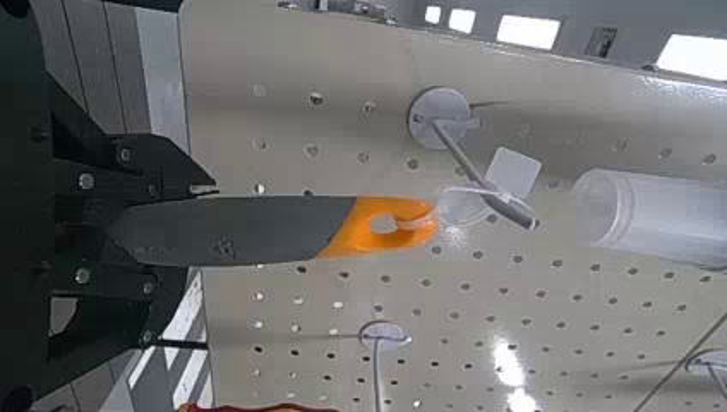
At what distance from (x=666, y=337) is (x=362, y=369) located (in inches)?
9.78

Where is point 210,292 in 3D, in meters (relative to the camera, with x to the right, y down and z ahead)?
(-0.110, 0.058, 0.262)

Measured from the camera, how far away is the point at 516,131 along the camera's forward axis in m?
0.21

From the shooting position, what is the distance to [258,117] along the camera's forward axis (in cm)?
19.9

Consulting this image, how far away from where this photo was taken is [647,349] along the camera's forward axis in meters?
0.31

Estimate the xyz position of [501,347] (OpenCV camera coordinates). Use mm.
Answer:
(110, 111, 300)

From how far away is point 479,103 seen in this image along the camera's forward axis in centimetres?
19.8

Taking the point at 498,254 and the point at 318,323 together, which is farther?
the point at 318,323

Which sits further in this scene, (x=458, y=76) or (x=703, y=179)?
(x=703, y=179)

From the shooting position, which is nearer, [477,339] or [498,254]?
[498,254]

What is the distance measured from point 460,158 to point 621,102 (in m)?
0.11

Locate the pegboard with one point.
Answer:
(515, 224)

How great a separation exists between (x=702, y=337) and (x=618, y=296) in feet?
0.32

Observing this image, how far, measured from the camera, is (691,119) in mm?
205

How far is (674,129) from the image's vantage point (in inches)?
8.19

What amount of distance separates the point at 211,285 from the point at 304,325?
73 millimetres

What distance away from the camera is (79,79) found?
1.647 ft

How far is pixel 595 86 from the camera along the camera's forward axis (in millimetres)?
195
